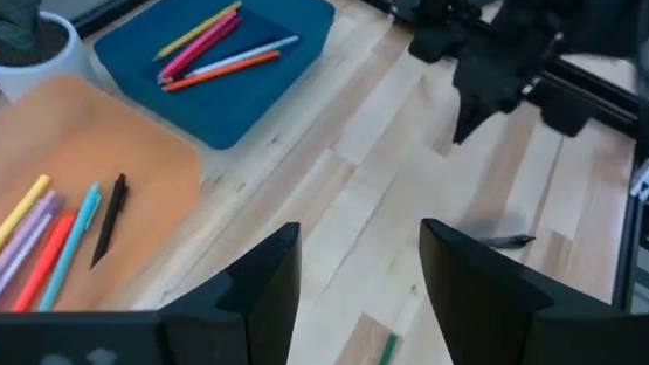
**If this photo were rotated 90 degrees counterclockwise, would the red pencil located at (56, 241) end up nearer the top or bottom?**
bottom

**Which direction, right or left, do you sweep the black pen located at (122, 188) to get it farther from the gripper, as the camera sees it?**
left

